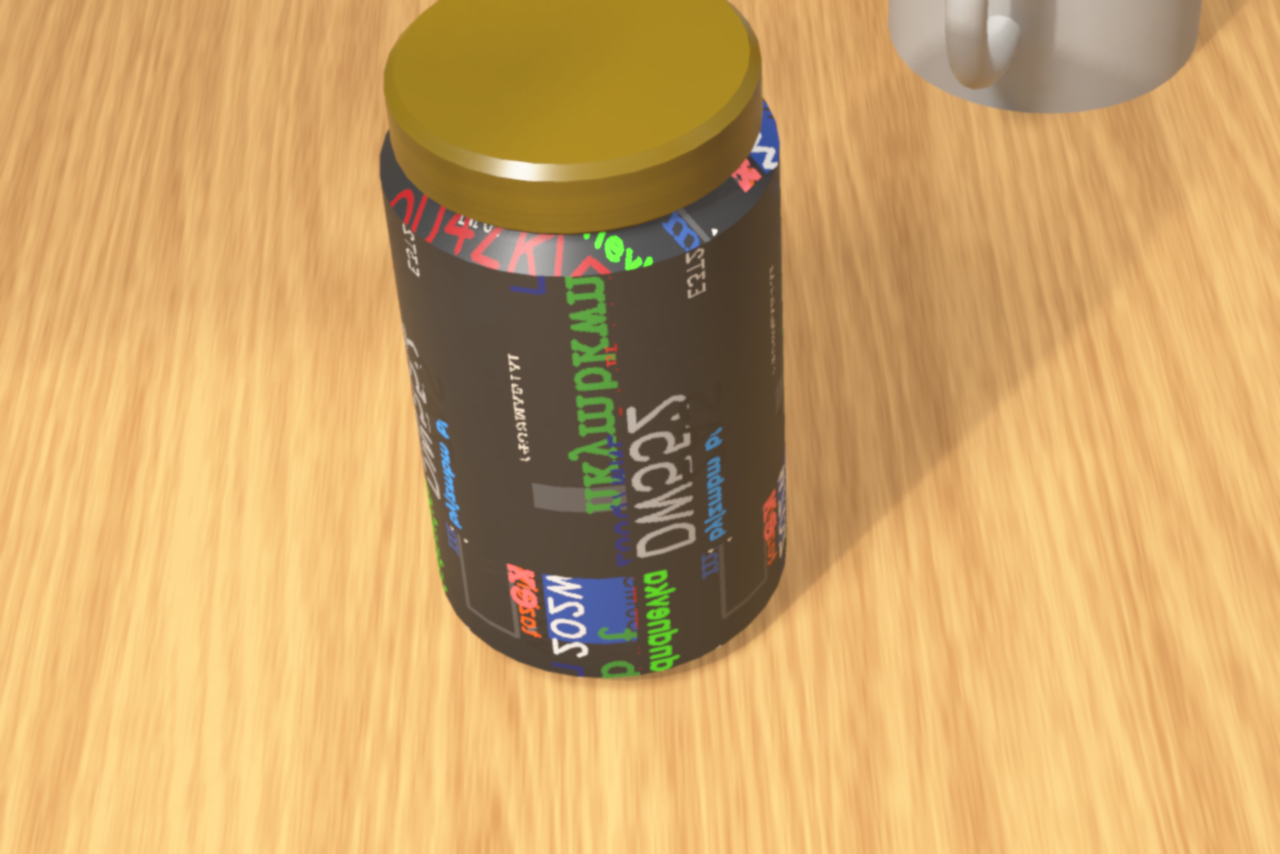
is pixel (715, 234) further away than 8.9 inches from cam
(Y/N)
Answer:
Y
is the jar at (592, 322) further away than 25 inches from cam
(Y/N)
Answer:
N
is pixel (951, 725) further away than 30 inches from cam
(Y/N)
Answer:
N
is pixel (1114, 824) further away than 30 inches from cam
(Y/N)
Answer:
N
is pixel (635, 408) further away than 9 inches from cam
(Y/N)
Answer:
Y
is pixel (417, 460) further away than 50 inches from cam
(Y/N)
Answer:
N
